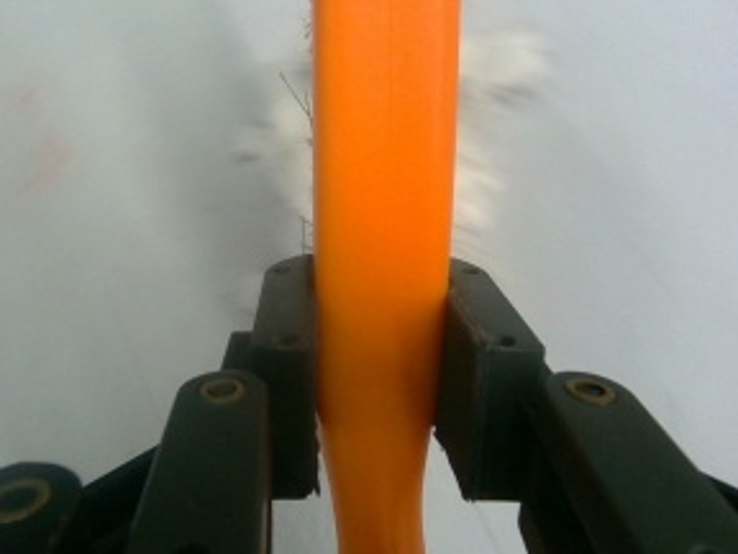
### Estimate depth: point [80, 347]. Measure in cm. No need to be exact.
Approx. 21 centimeters

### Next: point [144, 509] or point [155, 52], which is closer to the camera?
Point [144, 509]

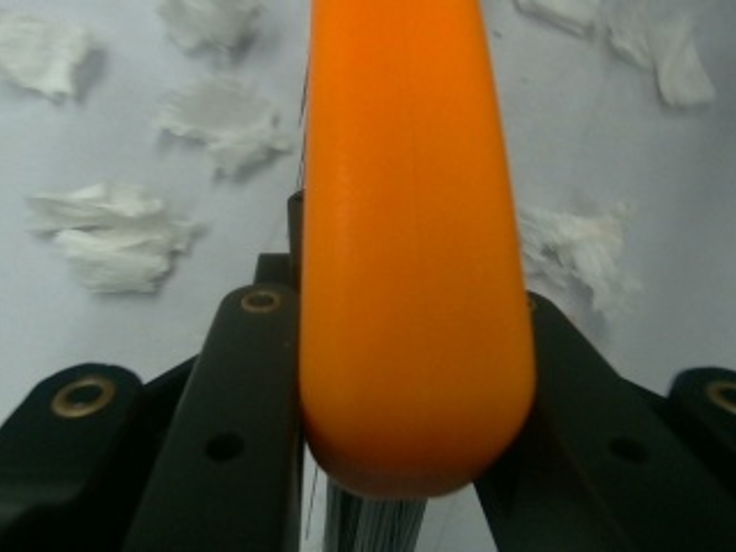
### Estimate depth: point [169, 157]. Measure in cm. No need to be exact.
Approx. 19 centimeters

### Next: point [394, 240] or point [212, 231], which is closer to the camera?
Point [394, 240]

